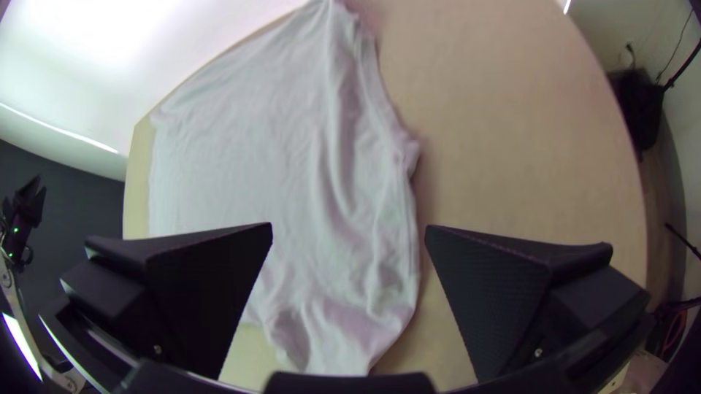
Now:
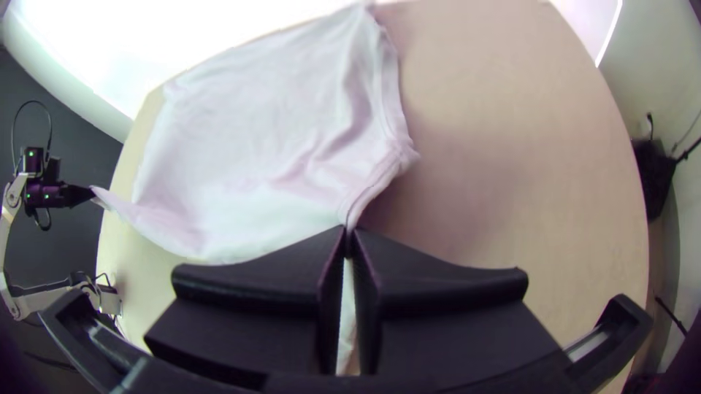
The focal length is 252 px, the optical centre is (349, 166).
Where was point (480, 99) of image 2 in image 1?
[462, 74]
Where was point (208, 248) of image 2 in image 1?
hidden
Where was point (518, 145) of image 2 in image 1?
[504, 112]
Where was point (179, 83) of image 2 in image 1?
[165, 109]
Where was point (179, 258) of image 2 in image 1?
hidden
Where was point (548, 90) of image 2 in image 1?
[525, 53]
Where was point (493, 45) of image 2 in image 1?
[466, 16]
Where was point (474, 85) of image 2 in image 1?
[454, 60]
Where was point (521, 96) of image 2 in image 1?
[500, 64]
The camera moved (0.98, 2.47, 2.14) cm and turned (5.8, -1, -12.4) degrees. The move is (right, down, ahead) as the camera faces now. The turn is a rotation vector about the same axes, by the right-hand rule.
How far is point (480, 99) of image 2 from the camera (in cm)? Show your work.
In image 1: (462, 74)
Lens distortion: too large to triangulate
Depth ≈ 25.2 cm
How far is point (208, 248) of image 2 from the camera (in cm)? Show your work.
In image 1: hidden, so can't triangulate
Depth ≈ 26.7 cm
